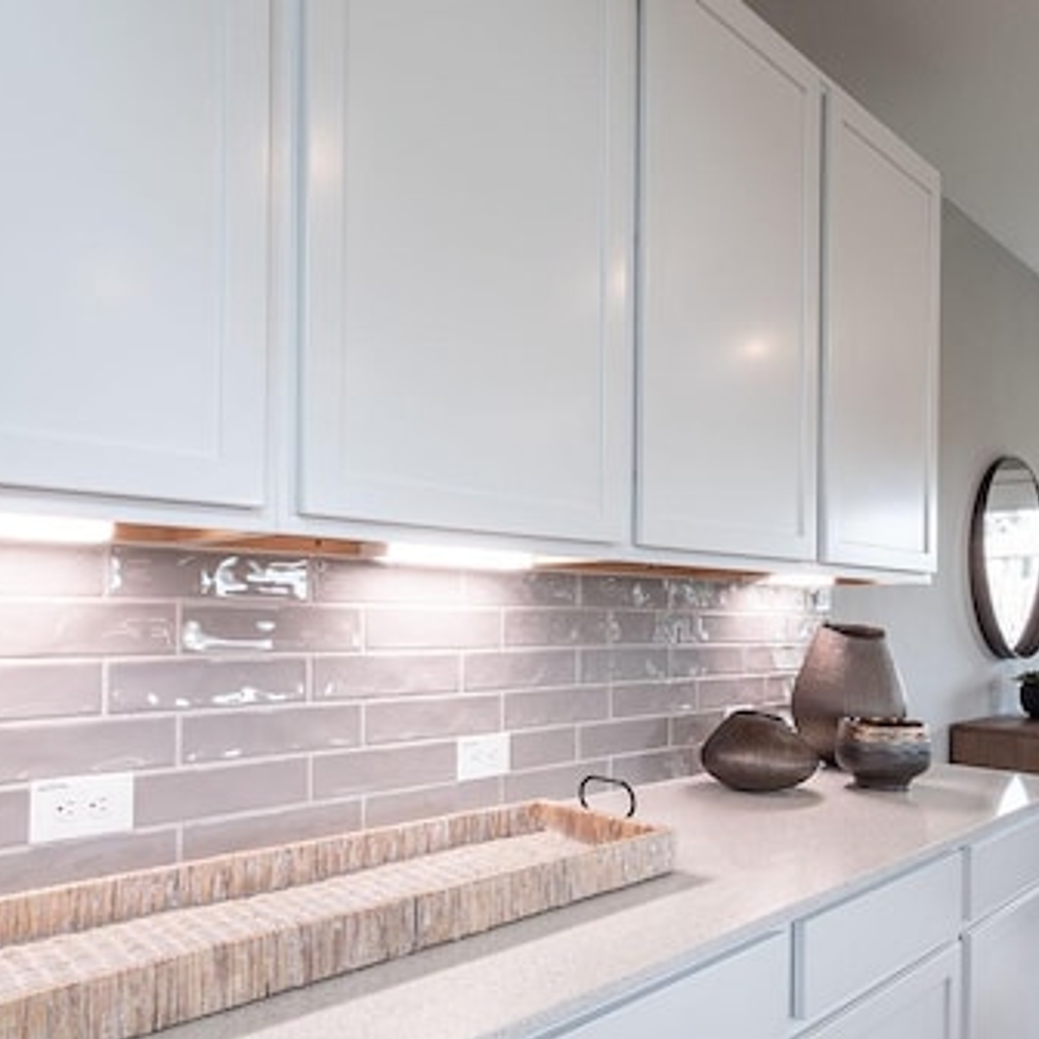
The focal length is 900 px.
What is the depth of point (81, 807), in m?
1.147
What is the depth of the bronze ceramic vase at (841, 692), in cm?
213.1
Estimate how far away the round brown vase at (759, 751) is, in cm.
184.6
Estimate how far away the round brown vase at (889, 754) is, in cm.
194.0
